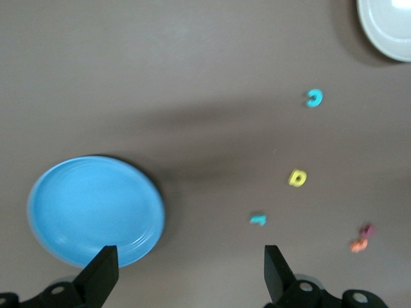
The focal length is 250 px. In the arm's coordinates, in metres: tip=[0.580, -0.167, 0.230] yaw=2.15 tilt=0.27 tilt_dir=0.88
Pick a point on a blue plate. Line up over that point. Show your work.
Blue plate: at (96, 208)
Going straight down, the gripper lands at: (187, 144)
Offset right in the picture ≈ -0.151 m
Offset up in the picture ≈ -0.098 m
Picture right, in the arm's axes = (cos(yaw), sin(yaw)) = (cos(2.15), sin(2.15)) = (-0.547, 0.837)
Picture up, in the arm's axes = (-sin(yaw), cos(yaw)) = (-0.837, -0.547)
Move = offset right * picture right + offset up * picture up = -0.151 * (-0.547, 0.837) + (-0.098) * (-0.837, -0.547) = (0.165, -0.073) m
New position = tip + move = (0.580, -0.167) + (0.165, -0.073) = (0.745, -0.240) m
Length of the move = sqrt(0.165^2 + (-0.073)^2) = 0.180 m
Lined up to begin with (within 0.02 m)? 0.180 >= 0.02, so no
